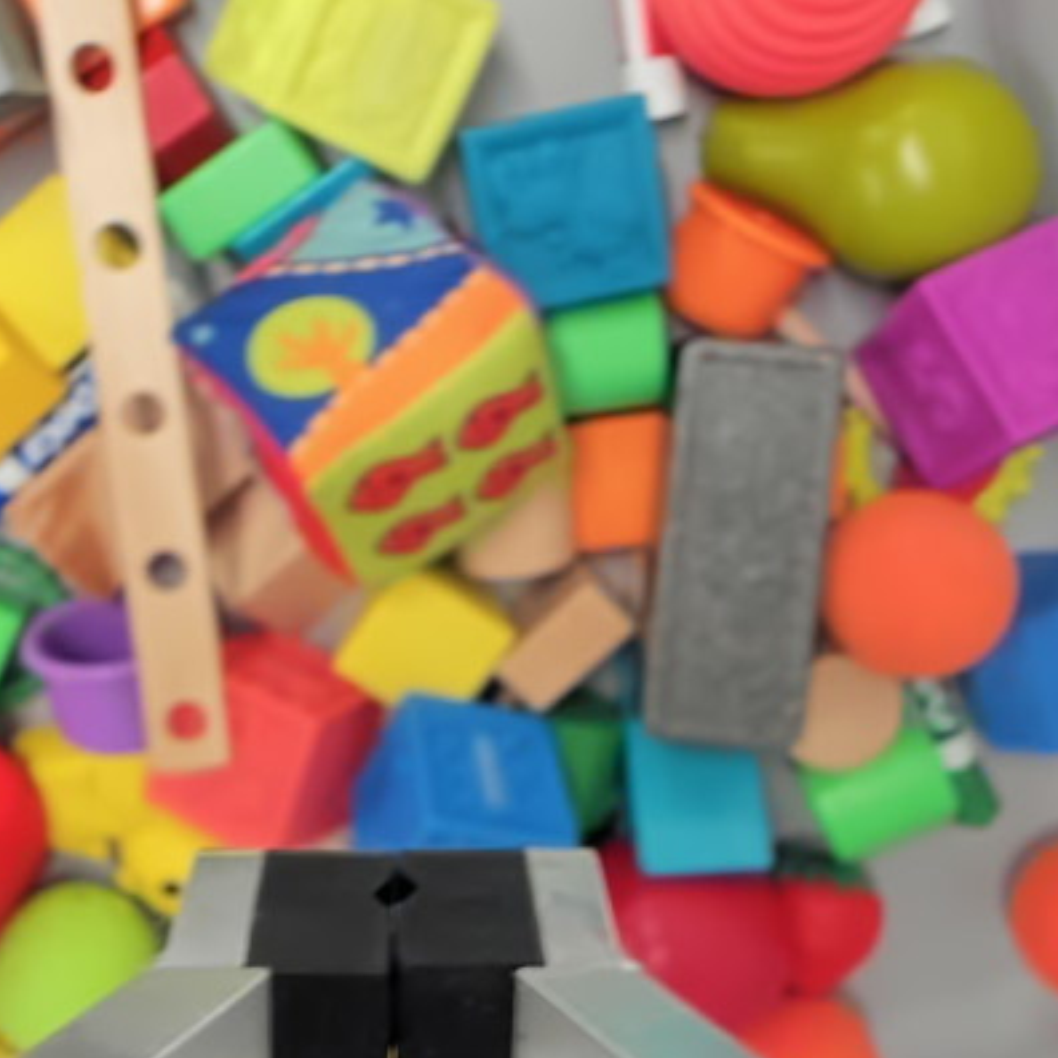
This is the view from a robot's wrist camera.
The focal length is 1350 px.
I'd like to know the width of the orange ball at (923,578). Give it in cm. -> Around 5.8 cm across.
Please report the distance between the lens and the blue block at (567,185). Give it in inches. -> The depth is 15.7 in.
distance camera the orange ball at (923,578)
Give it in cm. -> Its depth is about 41.6 cm.
